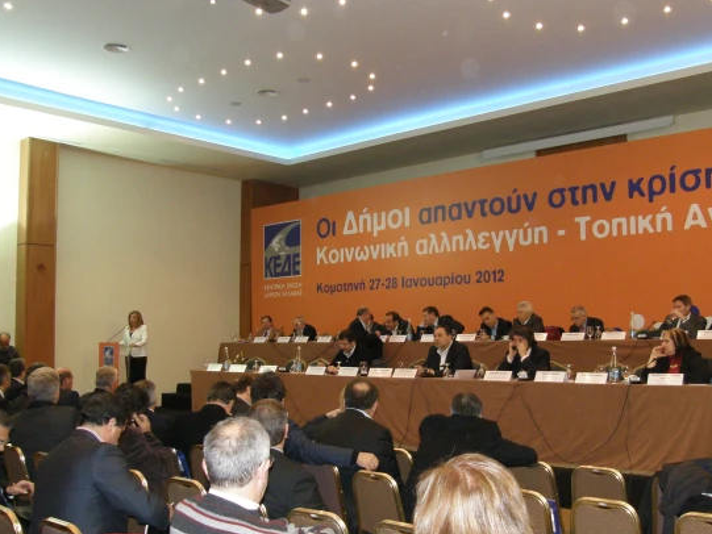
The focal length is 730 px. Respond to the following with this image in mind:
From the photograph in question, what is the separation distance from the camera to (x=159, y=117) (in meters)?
10.2

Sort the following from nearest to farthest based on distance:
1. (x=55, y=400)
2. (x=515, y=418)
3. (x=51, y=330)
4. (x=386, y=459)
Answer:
(x=386, y=459), (x=55, y=400), (x=515, y=418), (x=51, y=330)

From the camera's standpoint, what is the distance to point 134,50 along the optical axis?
7.85m

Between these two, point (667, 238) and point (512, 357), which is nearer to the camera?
point (512, 357)

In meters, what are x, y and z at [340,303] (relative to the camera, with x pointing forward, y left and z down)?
(11.39, 0.24, 0.57)

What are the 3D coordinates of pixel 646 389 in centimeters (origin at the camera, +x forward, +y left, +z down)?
(484, -198, 84)

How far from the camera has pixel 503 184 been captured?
970cm

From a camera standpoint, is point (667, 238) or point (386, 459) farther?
point (667, 238)

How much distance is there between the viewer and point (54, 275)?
10188 millimetres

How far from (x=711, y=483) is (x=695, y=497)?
0.08m

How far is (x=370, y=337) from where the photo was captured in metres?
8.31

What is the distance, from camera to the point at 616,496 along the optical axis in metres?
3.23

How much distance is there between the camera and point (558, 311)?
9.02 meters

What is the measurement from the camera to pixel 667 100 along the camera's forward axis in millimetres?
8578

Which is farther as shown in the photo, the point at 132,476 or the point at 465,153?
the point at 465,153

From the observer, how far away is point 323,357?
8.98 m

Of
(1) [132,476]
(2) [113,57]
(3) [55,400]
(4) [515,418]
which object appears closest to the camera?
(1) [132,476]

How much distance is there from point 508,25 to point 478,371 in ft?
11.1

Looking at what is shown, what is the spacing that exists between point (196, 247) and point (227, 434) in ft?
34.4

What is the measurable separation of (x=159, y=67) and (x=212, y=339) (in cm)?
520

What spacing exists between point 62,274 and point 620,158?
7.61 metres

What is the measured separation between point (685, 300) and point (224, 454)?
601cm

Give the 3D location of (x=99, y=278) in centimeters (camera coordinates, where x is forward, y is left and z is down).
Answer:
(1086, 372, 17)
